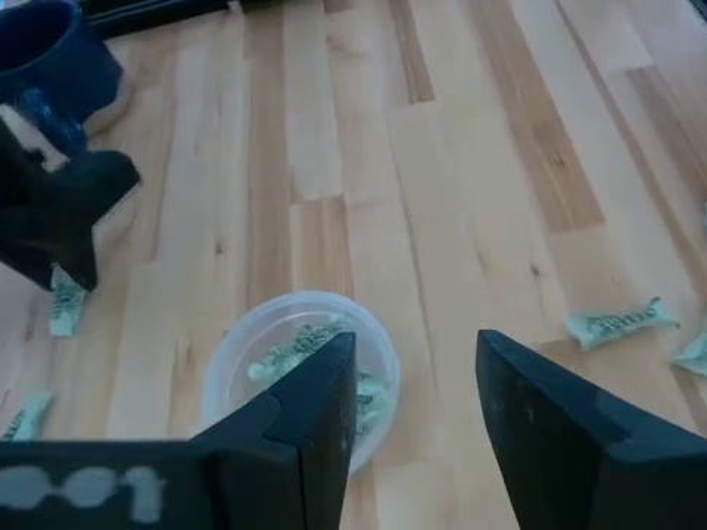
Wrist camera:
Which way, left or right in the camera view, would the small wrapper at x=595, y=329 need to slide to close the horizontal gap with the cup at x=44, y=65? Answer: left
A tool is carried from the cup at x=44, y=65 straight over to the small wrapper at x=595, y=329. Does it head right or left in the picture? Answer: right
